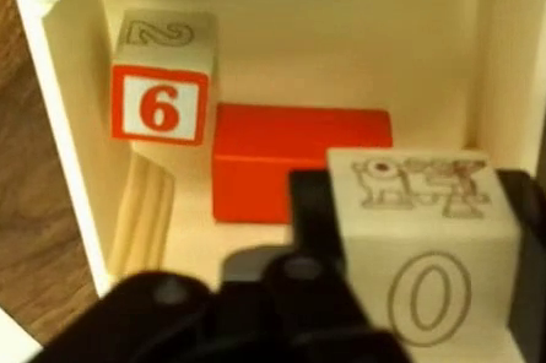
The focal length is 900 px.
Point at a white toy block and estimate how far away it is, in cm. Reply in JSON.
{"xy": [162, 64], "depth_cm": 26.8}
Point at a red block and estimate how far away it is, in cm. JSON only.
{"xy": [276, 141], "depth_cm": 29.9}
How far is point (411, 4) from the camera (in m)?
0.284
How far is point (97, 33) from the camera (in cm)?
27.0
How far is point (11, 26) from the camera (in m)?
0.300
